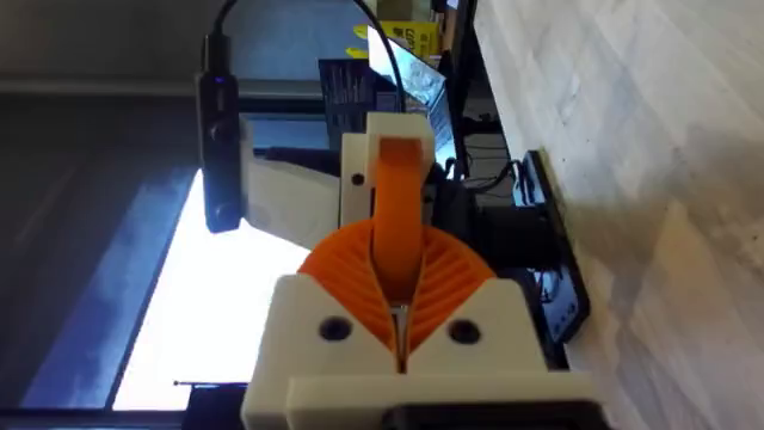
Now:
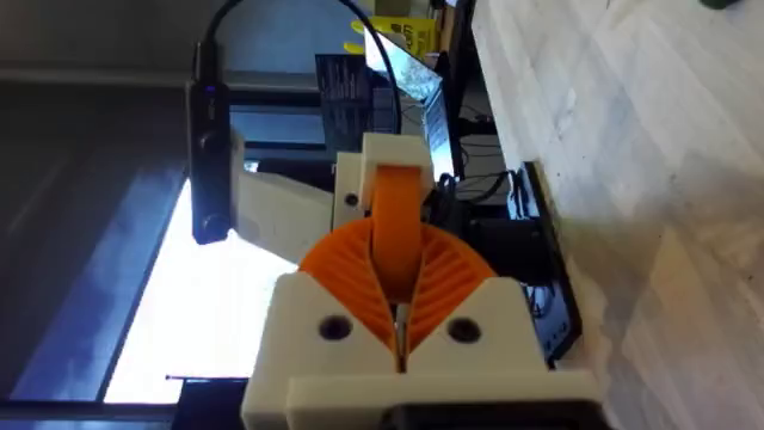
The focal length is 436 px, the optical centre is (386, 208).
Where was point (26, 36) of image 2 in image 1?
[34, 48]
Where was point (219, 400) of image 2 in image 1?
[226, 405]
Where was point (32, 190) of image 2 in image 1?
[40, 200]
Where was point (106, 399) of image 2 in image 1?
[115, 406]
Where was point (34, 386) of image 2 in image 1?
[43, 394]
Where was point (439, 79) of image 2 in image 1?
[442, 79]
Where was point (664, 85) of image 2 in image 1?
[665, 61]
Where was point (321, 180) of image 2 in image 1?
[328, 166]
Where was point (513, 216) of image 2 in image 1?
[519, 204]
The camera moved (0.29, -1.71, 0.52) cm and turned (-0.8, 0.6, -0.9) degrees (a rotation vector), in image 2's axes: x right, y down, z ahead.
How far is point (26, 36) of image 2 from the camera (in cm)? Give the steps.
Match in image 1: (34, 48)
Lens distortion: small
With the camera's turn undone = (34, 48) rotated by (0.8, -0.6, 0.9) degrees = (27, 34)
Shift in y = 34 - 36 = -2 px, too small to triangulate
Depth ≈ 318.5 cm
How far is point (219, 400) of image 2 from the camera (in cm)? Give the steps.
Match in image 1: (226, 405)
Lens distortion: small
With the camera's turn undone = (226, 405) rotated by (0.8, -0.6, 0.9) degrees = (219, 396)
Shift in y = 396 - 400 = -4 px, too small to triangulate
Depth ≈ 188.1 cm
